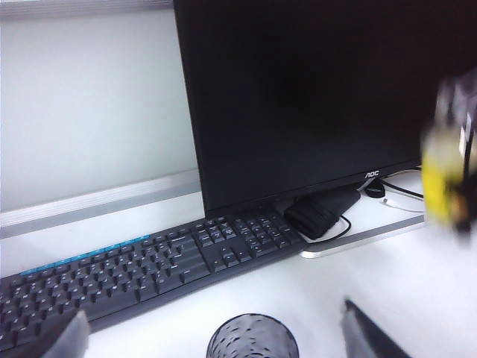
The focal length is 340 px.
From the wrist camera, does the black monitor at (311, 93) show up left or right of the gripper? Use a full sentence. In this image, the black monitor at (311, 93) sits on the gripper's right.
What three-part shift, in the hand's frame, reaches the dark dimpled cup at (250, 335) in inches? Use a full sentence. Relative to the gripper's fingertips, the dark dimpled cup at (250, 335) is positioned 0.5 inches right, 8.3 inches down and 5.9 inches forward.
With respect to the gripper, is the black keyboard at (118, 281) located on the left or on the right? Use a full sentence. Relative to the end effector, the black keyboard at (118, 281) falls on the left.
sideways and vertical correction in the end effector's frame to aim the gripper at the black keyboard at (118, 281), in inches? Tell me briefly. The gripper should go 6.5 inches left and 10.4 inches down.
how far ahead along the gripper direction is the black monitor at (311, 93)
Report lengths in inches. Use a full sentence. The forward distance from the fingertips along the gripper's axis to the black monitor at (311, 93) is 14.4 inches.
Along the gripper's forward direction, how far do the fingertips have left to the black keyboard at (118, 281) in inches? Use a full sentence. The remaining forward travel before the fingers are even with the black keyboard at (118, 281) is 10.6 inches.
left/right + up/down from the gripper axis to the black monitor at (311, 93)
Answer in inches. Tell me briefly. Go 3.6 inches right and 1.3 inches down.
